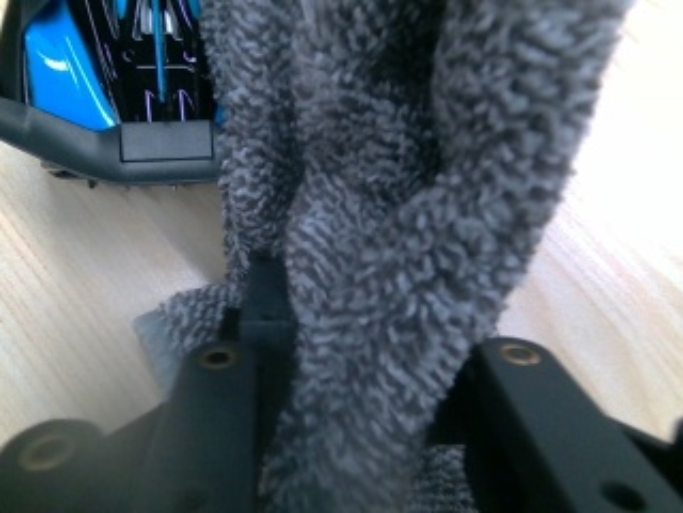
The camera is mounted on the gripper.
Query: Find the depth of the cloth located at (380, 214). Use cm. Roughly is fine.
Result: Around 7 cm.
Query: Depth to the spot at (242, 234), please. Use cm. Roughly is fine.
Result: I'd say 9 cm.
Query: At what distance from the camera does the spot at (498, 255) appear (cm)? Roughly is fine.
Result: 6 cm, roughly.
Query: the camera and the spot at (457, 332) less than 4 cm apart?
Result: No
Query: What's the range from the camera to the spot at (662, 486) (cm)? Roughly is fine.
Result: 5 cm or so.
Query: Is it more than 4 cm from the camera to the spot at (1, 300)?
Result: Yes
